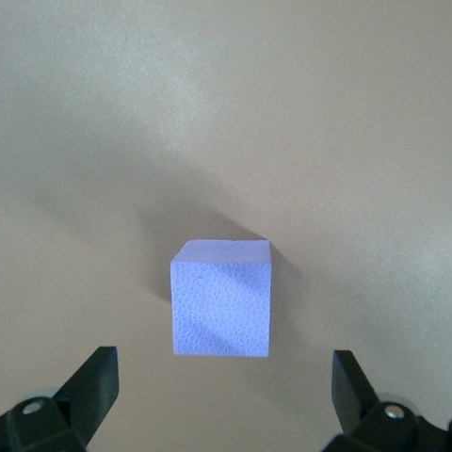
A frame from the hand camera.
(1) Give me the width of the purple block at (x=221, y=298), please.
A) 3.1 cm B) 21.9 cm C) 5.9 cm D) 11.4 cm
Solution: C
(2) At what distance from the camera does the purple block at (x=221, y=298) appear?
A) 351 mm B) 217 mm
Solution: B
